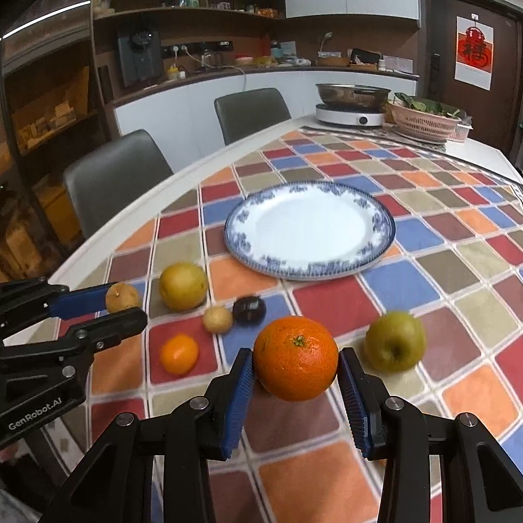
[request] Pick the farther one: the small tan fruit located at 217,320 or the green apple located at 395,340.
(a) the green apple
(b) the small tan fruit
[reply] b
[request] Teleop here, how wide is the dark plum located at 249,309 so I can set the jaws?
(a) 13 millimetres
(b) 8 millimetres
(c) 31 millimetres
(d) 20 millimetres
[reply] c
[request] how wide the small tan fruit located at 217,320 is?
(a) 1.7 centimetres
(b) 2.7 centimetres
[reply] b
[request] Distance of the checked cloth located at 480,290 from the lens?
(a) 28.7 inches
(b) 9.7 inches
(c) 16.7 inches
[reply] b
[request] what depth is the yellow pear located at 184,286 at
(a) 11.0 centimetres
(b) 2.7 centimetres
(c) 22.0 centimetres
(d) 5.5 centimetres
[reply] c
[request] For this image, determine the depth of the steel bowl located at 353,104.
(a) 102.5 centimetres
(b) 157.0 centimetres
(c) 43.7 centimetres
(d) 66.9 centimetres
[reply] d
